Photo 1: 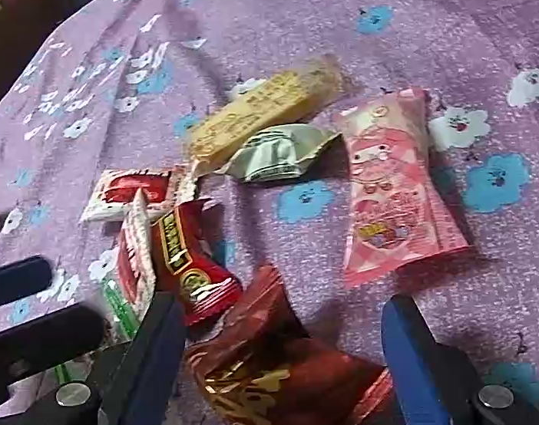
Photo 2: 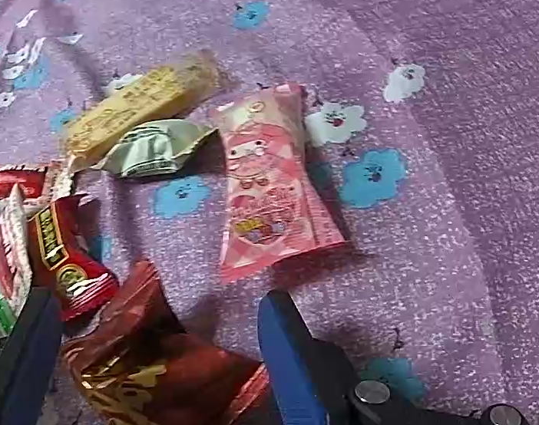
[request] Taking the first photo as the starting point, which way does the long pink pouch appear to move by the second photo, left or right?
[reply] Left.
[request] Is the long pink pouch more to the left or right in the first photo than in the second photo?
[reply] Right.
